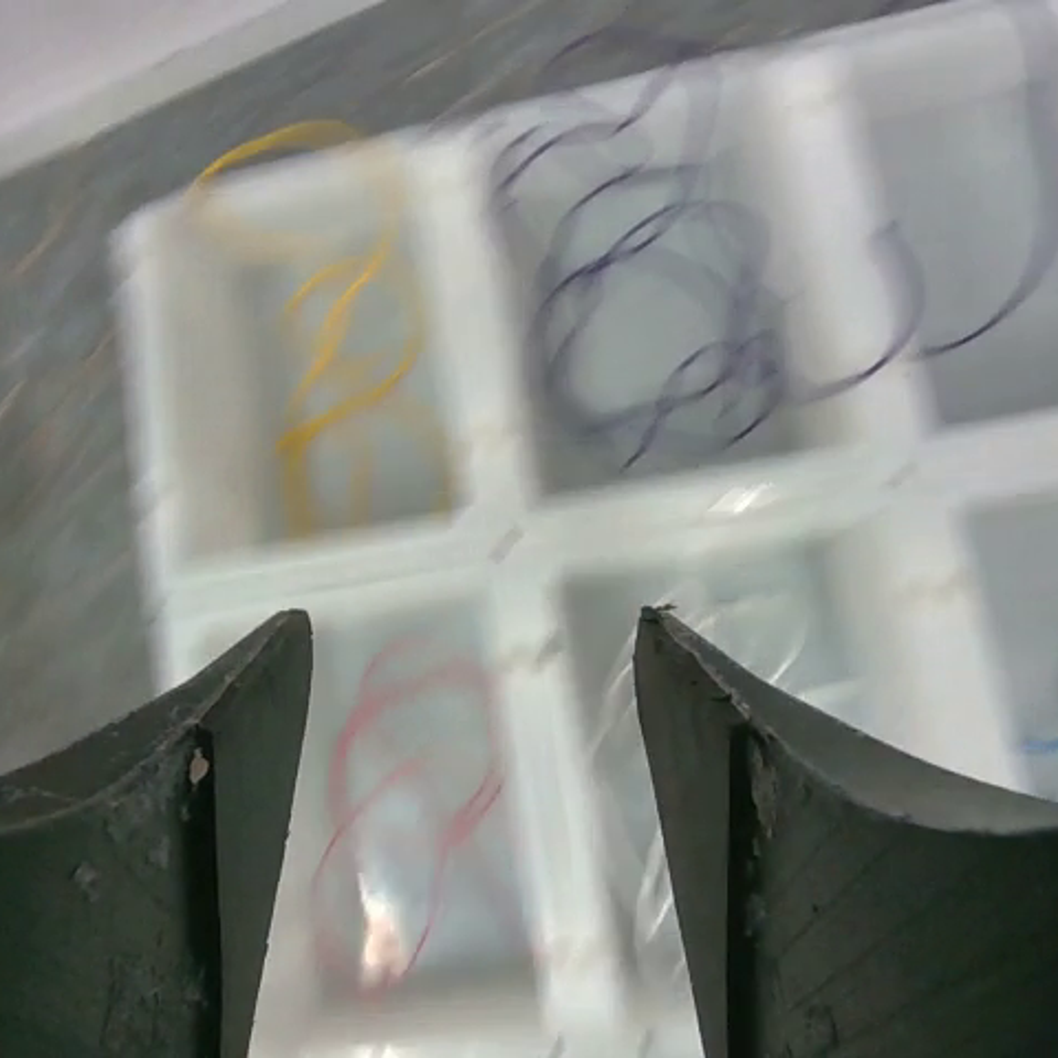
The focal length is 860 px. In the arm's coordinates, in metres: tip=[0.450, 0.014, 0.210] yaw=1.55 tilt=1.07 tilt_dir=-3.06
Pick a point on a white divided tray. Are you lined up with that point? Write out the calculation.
White divided tray: at (907, 549)
Where the gripper would land if lowered vertically: (540, 656)
Gap right in the picture ≈ 0.108 m
Gap up in the picture ≈ 0.029 m
Picture right, in the arm's axes = (cos(yaw), sin(yaw)) = (cos(1.55), sin(1.55)) = (0.021, 1.000)
Picture up, in the arm's axes = (-sin(yaw), cos(yaw)) = (-1.000, 0.021)
Move = gap right * picture right + gap up * picture up = 0.108 * (0.021, 1.000) + 0.029 * (-1.000, 0.021) = (-0.027, 0.109) m
Goal = tip + move = (0.450, 0.014) + (-0.027, 0.109) = (0.423, 0.123) m
Length of the move = sqrt((-0.027)^2 + 0.109^2) = 0.112 m
Lined up (within 0.02 m)? 0.112 >= 0.02, so no
